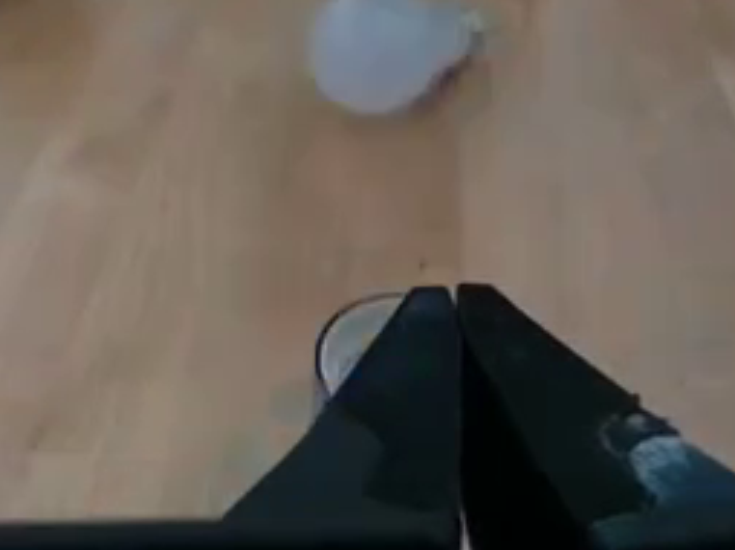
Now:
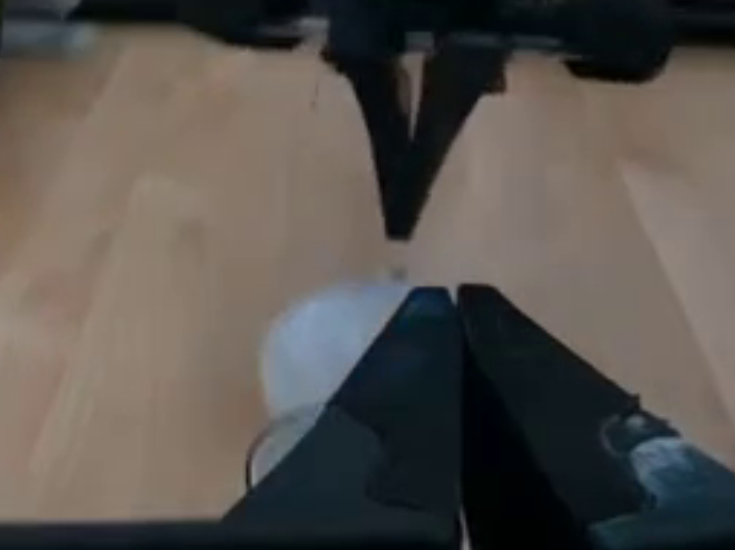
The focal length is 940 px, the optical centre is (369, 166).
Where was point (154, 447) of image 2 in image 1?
[209, 318]
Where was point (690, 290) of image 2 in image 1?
out of view
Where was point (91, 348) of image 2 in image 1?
[144, 211]
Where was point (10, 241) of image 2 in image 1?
[61, 95]
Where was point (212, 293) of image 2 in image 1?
[272, 162]
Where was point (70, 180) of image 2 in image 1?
[126, 35]
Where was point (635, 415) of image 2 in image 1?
on the gripper
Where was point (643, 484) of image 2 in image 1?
on the gripper
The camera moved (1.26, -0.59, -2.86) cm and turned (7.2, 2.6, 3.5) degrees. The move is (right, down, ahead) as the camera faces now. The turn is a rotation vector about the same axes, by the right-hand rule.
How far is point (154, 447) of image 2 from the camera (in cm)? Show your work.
In image 1: (209, 318)
Lens distortion: small
With the camera's turn undone = (209, 318) rotated by (-7.2, -2.6, -3.5) degrees = (173, 456)
Disparity in x = 173 - 154 = 19 px
Pixels from centre = 173 - 369 = -196 px
Depth = (focal length * move right - pixels from centre * move ahead) / disparity = (940 * 1.26 - (-196) * (-2.86)) / 19 = (1184.4 - 560.56) / 19 = 623.84 / 19 = 32.8 cm
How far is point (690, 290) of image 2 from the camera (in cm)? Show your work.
In image 1: out of view, so can't triangulate
Depth: about 42.4 cm
